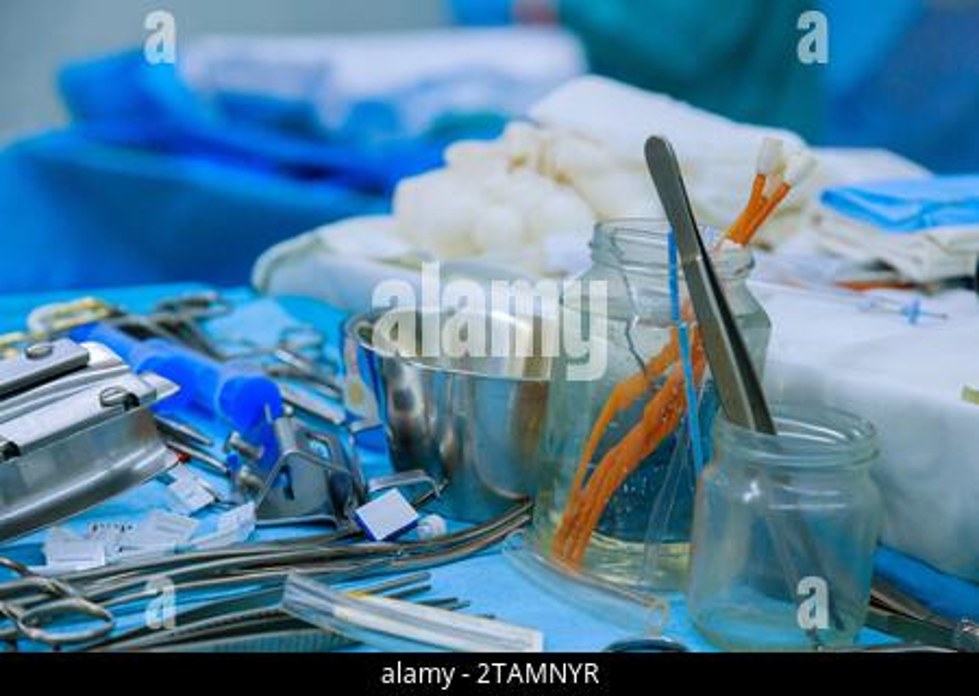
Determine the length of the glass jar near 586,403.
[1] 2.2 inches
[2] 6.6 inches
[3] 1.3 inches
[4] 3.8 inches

2

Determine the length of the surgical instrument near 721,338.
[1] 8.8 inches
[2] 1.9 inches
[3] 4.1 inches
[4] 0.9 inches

1

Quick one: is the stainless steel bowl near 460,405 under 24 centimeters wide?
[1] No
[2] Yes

2

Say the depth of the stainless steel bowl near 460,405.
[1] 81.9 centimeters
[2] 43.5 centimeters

1

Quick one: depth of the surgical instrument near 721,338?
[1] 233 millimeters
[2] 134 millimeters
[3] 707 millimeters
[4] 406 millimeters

3

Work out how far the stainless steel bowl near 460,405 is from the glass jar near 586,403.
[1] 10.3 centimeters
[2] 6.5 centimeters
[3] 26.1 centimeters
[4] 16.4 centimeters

2

